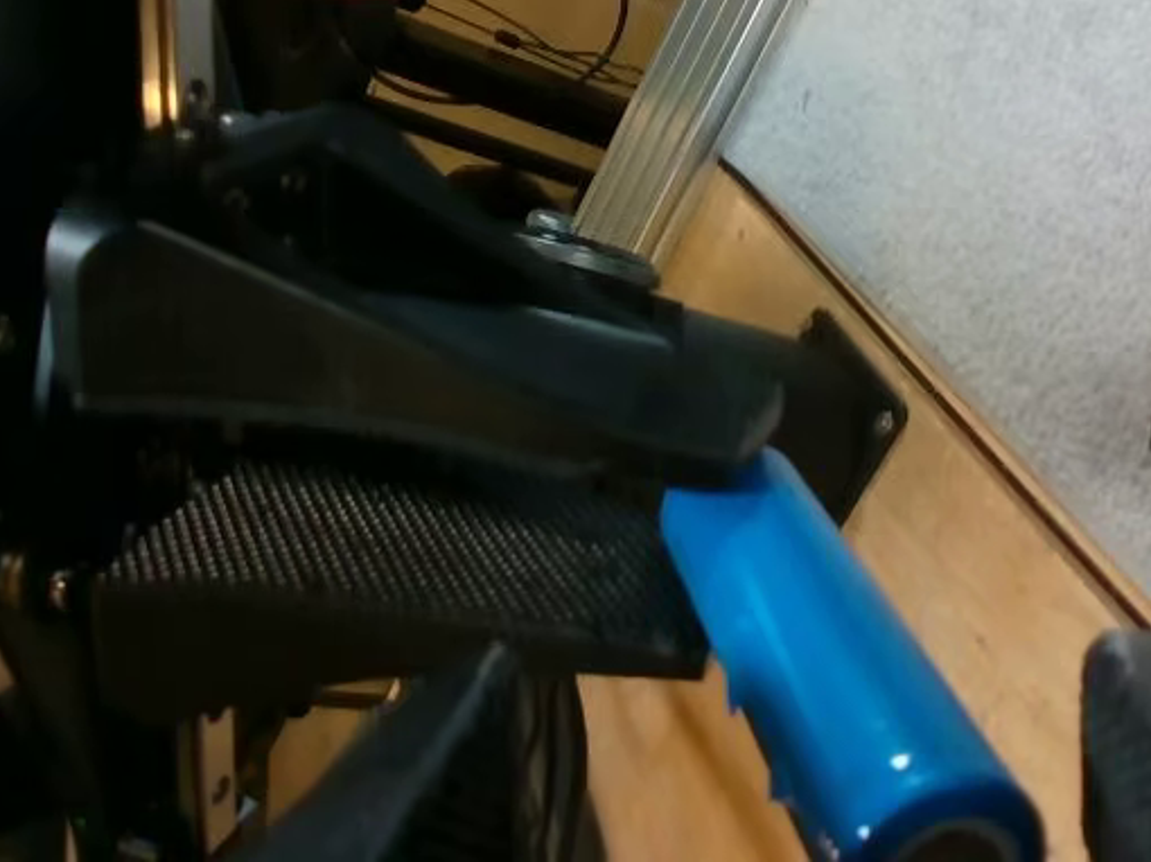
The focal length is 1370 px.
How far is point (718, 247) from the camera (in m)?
0.647
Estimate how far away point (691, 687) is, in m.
0.583
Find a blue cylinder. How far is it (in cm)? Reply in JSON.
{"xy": [881, 761], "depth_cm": 11.1}
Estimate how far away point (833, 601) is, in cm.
13.1
